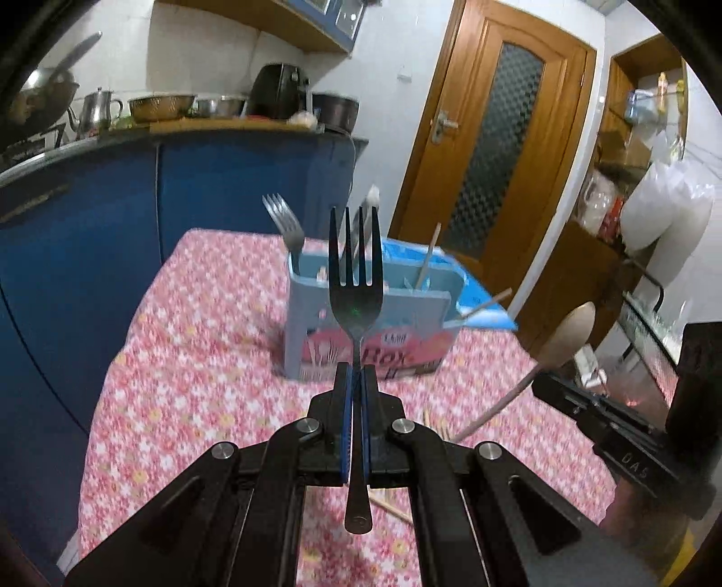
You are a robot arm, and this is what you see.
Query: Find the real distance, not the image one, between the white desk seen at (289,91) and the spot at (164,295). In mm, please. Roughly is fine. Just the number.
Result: Not in frame.
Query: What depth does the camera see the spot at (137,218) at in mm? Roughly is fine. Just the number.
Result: 400
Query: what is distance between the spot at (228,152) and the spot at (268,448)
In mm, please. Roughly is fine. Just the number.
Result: 714
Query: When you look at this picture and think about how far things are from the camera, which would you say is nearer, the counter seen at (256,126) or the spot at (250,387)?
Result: spot at (250,387)
